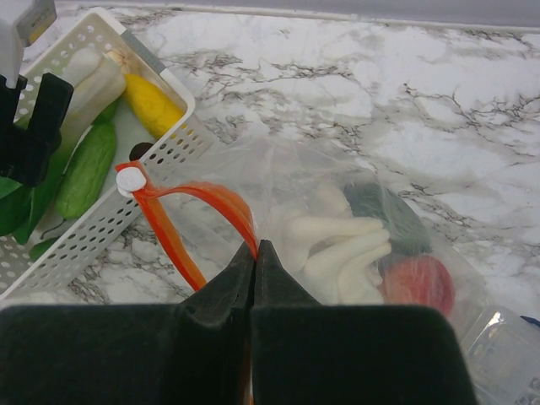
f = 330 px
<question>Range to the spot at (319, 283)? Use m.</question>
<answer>~0.275 m.</answer>
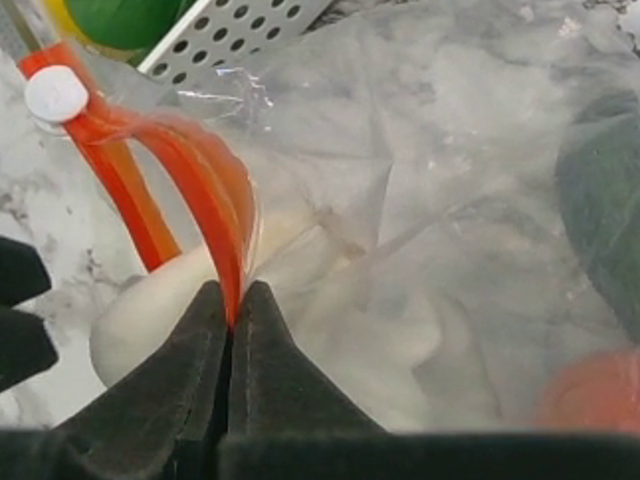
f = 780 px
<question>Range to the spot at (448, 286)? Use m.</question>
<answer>~0.352 m.</answer>
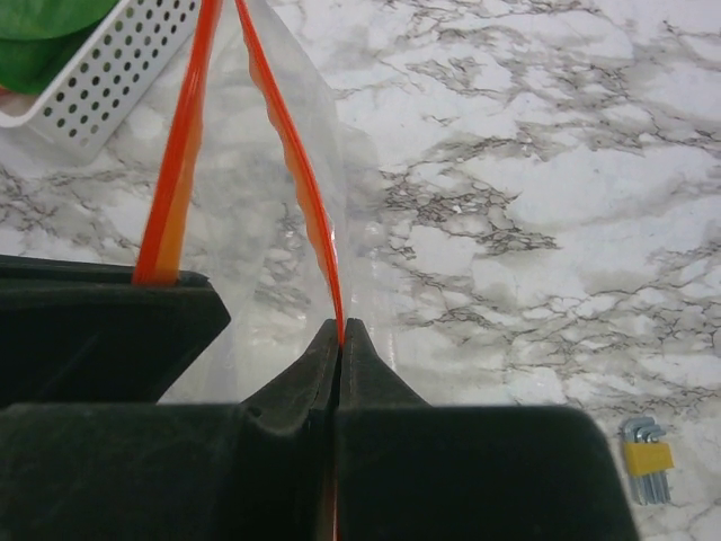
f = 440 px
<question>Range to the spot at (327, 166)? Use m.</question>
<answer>~0.392 m.</answer>
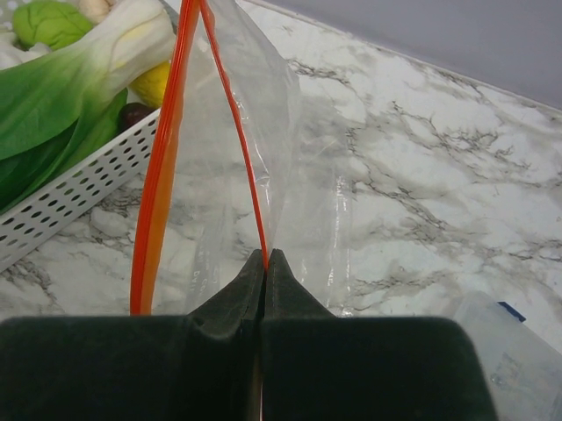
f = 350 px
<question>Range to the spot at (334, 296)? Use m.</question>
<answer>~0.352 m.</answer>
